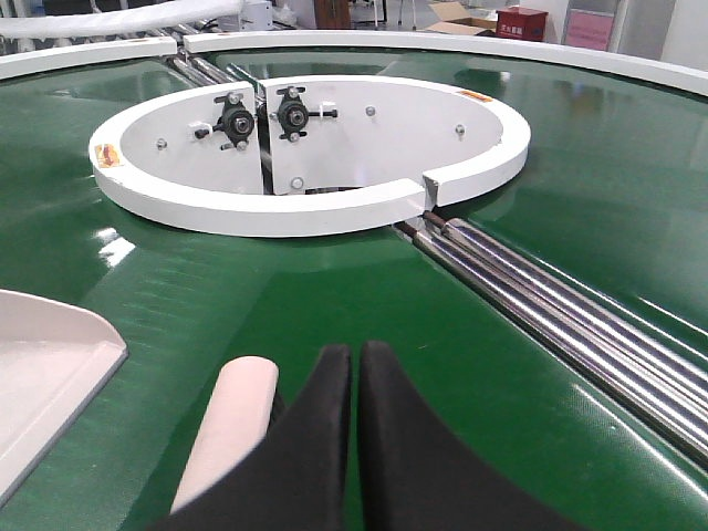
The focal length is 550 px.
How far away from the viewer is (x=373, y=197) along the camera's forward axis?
0.60 m

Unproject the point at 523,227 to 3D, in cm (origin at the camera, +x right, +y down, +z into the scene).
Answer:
(19.6, -2.5, 63.5)

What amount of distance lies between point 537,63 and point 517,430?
47.74 inches

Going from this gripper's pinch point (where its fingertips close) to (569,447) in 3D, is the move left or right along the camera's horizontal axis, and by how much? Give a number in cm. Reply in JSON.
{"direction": "right", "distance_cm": 14.8}

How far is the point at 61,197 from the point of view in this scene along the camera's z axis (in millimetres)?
686

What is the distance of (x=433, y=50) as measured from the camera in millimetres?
1521

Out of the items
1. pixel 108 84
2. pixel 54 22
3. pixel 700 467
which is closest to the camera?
pixel 700 467

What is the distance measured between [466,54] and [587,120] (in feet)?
1.90

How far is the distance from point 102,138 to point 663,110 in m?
0.97

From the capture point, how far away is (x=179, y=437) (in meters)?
0.37

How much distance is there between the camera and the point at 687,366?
0.43 metres

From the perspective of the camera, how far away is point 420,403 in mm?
96

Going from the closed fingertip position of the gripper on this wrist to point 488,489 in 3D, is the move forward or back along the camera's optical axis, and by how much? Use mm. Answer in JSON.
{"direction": "back", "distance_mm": 45}

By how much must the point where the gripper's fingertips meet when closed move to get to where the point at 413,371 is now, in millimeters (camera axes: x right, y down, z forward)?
(45, 64, 301)

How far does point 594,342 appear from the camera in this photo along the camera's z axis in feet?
1.50

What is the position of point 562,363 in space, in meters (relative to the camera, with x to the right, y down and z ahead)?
(0.164, 0.091, 0.434)

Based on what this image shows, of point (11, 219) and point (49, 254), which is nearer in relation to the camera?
point (49, 254)

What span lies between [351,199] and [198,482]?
0.37 metres

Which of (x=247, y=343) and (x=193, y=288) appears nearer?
(x=247, y=343)

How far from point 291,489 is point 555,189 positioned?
71.3 centimetres

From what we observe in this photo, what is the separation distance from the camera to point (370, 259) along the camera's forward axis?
1.840 ft

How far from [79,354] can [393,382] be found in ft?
1.33

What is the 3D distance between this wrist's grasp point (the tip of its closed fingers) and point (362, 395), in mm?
17

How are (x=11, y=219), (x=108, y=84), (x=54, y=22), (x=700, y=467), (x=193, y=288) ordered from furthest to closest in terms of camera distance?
(x=54, y=22) > (x=108, y=84) > (x=11, y=219) > (x=193, y=288) > (x=700, y=467)

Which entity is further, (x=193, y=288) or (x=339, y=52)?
(x=339, y=52)

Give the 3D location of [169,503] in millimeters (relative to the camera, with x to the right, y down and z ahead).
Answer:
(-109, 152, 328)

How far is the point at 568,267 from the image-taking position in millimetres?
560
